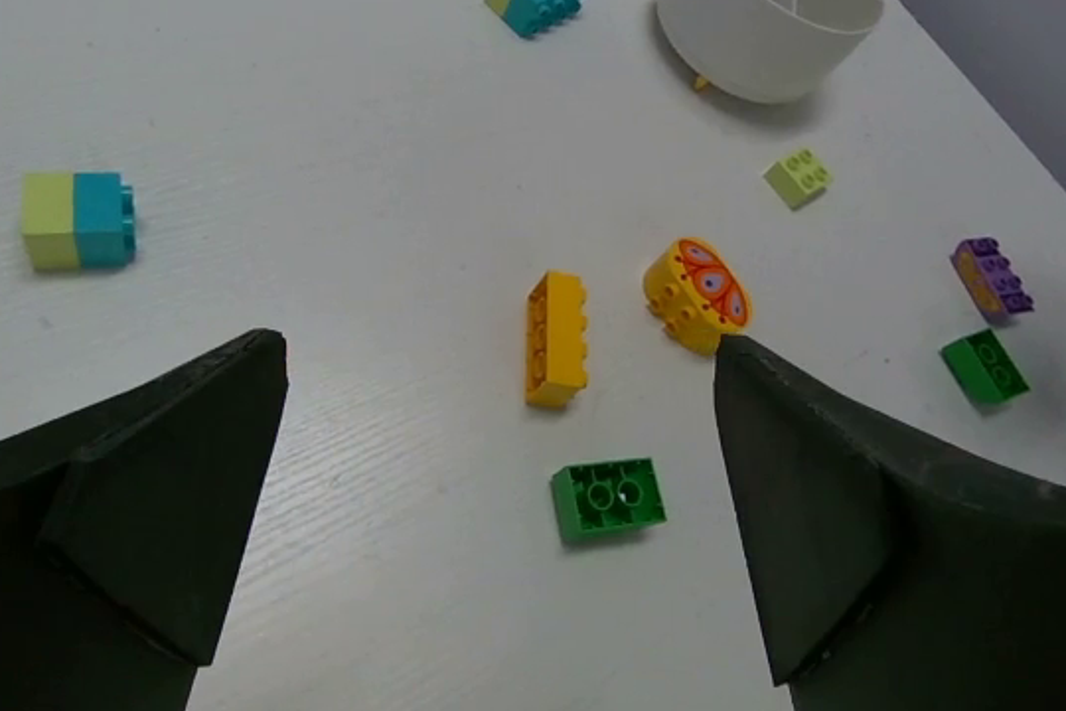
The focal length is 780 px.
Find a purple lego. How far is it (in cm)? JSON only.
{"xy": [993, 283], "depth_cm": 55.8}
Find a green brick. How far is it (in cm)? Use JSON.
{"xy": [610, 498], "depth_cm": 36.9}
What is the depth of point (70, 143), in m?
0.384
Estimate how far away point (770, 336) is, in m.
0.483
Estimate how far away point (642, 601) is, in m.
0.371
